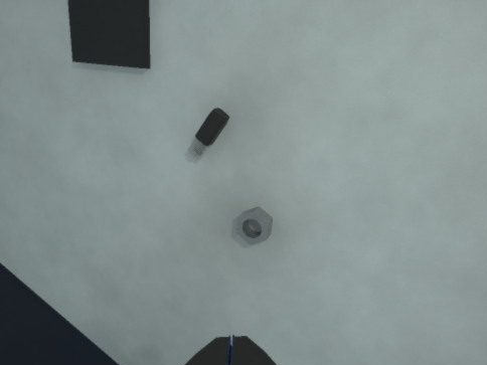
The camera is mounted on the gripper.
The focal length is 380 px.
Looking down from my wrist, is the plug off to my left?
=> yep
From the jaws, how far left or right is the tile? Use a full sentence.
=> With respect to the gripper tips, the lateral displacement of the tile is 10.3cm left.
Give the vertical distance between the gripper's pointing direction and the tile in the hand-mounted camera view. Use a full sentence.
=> To bring the jaws onto the tile vertically in the wrist view, the gripper should travel 13.9cm up.
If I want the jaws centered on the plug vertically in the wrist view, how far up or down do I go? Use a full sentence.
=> To bring the jaws onto the plug vertically in the wrist view, the gripper should travel 6.2cm up.
